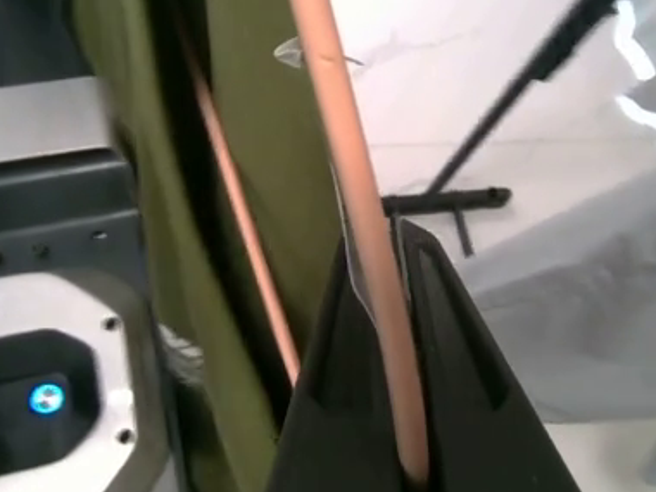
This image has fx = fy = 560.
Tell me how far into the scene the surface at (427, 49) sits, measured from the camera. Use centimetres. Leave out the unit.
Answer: 132.6
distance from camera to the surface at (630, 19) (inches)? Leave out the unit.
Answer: 57.4
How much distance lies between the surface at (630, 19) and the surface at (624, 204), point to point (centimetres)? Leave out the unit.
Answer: 132.1
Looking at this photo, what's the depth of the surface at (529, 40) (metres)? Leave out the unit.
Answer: 1.393
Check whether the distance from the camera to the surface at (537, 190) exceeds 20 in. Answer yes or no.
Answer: Yes
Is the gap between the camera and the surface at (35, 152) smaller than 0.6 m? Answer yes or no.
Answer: Yes
